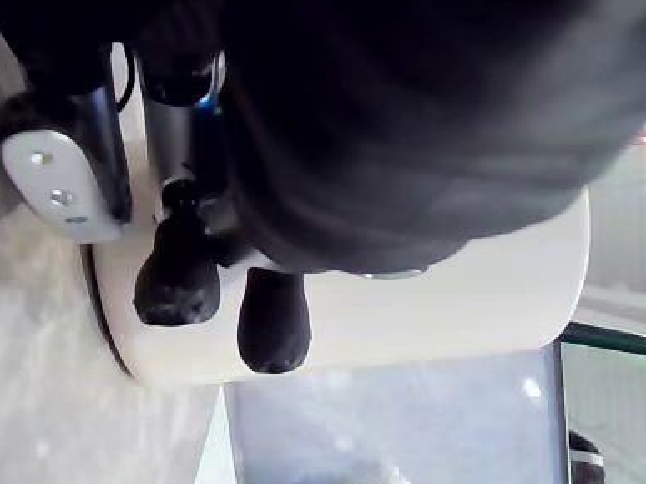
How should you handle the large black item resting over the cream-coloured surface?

Grip it gently and move slowly.

the spot at (429, 304) further than 10 inches from cam
Yes or no?

No.

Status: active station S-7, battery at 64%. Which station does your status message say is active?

The active station is S-7.

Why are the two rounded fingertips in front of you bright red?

They aren't red; they're black.

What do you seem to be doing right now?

You seem to be reaching toward or handling a large black item over a cream-coloured surface.

